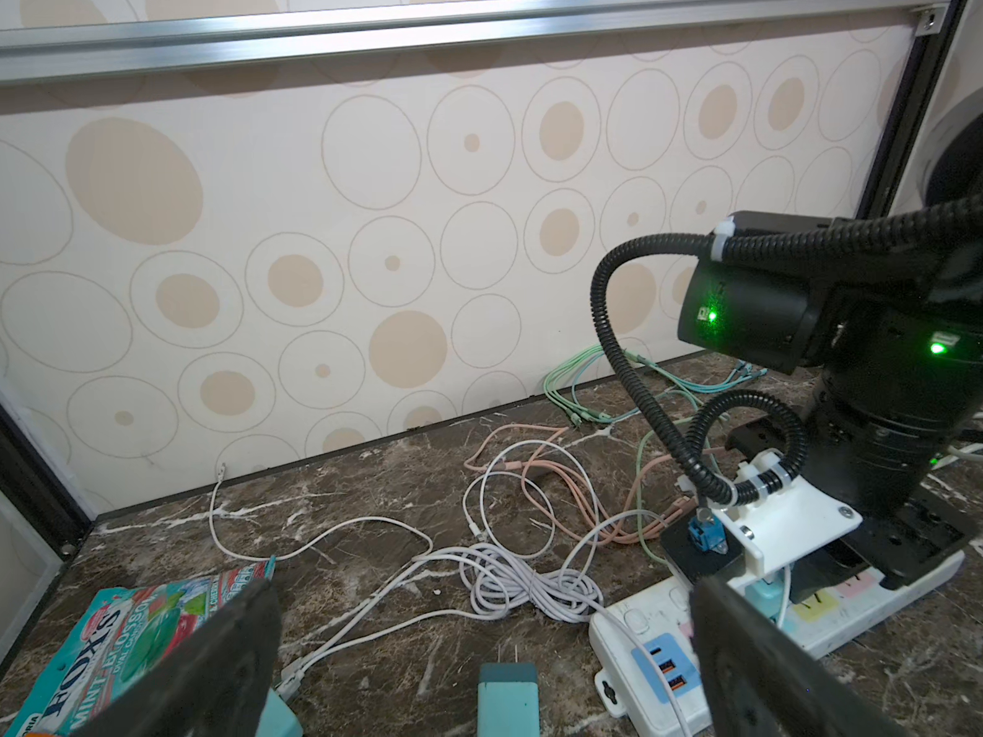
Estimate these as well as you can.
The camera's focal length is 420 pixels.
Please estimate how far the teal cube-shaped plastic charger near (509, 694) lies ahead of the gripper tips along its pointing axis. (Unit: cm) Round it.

10 centimeters

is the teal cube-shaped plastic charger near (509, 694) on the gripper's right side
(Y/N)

Y

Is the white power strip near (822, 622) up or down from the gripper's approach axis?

down

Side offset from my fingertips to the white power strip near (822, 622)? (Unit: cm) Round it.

25 centimeters to the right

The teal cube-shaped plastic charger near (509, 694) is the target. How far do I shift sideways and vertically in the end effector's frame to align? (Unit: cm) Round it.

2 centimeters to the right and 22 centimeters down

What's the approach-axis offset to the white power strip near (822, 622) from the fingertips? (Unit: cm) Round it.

13 centimeters

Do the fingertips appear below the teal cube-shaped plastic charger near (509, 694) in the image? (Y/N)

N

